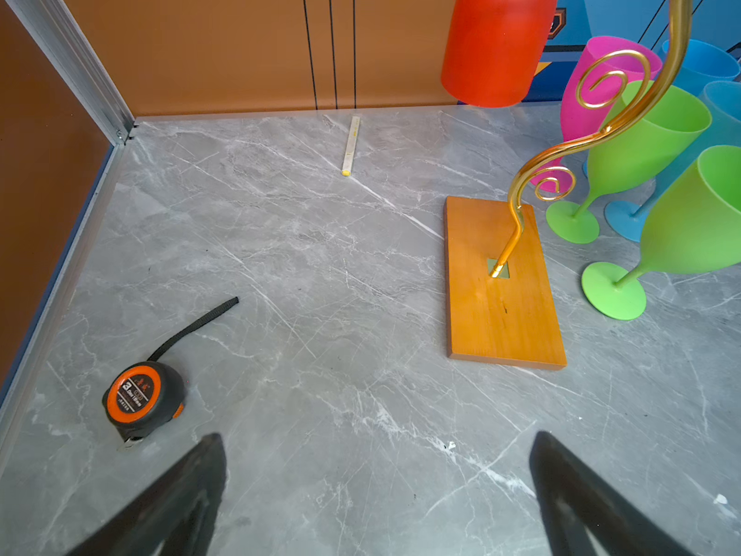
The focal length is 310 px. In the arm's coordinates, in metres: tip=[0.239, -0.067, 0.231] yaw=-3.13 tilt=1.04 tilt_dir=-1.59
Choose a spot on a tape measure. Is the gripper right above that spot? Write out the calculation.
Tape measure: at (142, 394)
Going straight down, the gripper lands at: (362, 477)
Offset right in the picture ≈ -0.195 m
Offset up in the picture ≈ 0.058 m
Picture right, in the arm's axes = (cos(yaw), sin(yaw)) = (cos(-3.13), sin(-3.13)) = (-1.000, -0.012)
Picture up, in the arm's axes = (-sin(yaw), cos(yaw)) = (0.012, -1.000)
Move = offset right · picture right + offset up · picture up = -0.195 · (-1.000, -0.012) + 0.058 · (0.012, -1.000) = (0.196, -0.056) m
Goal = tip + move = (0.239, -0.067) + (0.196, -0.056) = (0.435, -0.123) m
Distance to move = √(0.196² + (-0.056)²) = 0.204 m
Lined up (within 0.02 m)? 0.204 ≥ 0.02, so no
